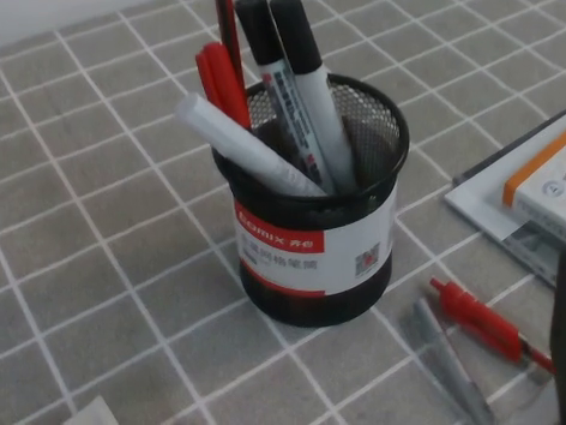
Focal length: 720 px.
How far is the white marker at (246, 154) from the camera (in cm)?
32.5
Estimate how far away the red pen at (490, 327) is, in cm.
34.8
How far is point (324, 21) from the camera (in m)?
0.578
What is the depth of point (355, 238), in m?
0.332
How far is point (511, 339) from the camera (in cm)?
35.8
